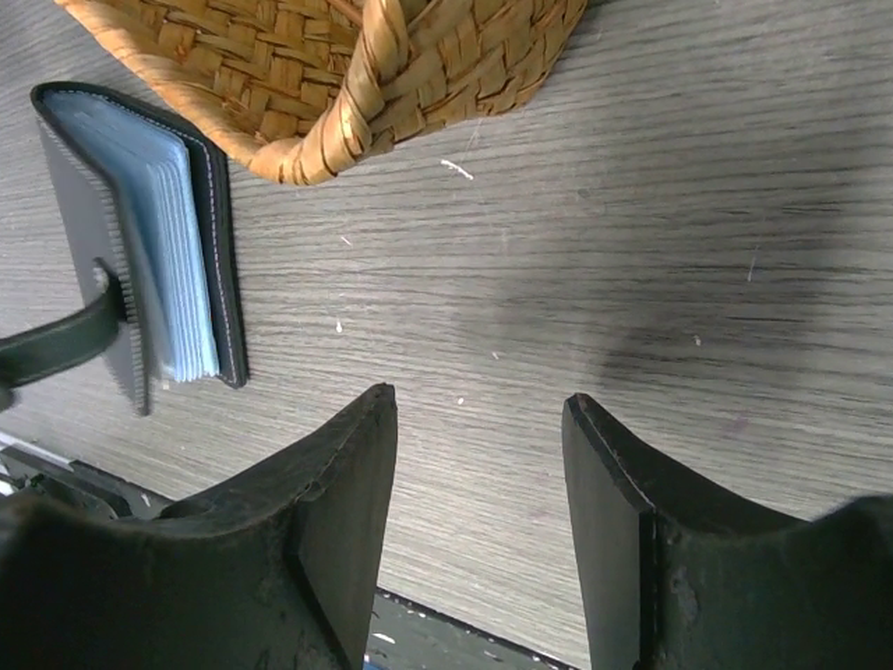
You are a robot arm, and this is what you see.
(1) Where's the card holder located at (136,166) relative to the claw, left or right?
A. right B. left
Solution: B
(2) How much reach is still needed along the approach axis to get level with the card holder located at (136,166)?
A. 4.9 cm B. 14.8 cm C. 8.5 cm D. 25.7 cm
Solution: C
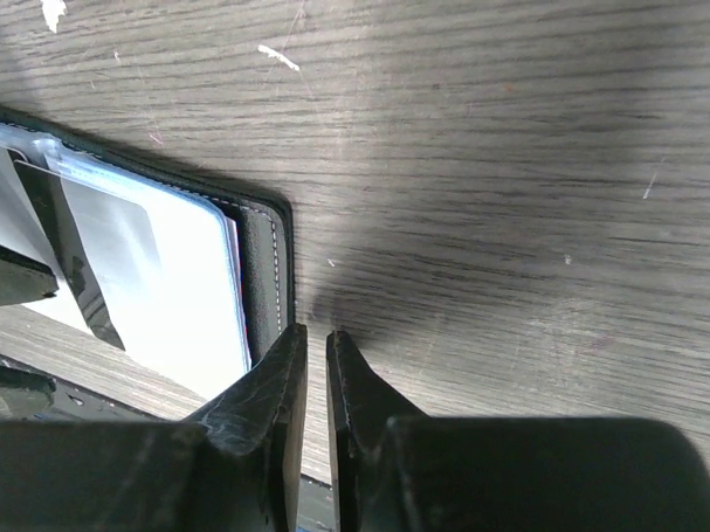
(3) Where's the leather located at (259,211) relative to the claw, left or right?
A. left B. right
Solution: A
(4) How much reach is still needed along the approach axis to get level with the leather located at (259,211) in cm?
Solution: 1.2 cm
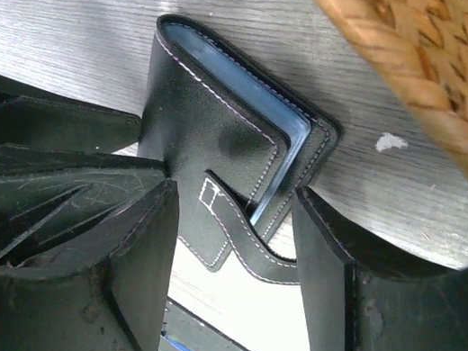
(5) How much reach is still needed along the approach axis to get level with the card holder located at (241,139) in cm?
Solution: 1.4 cm
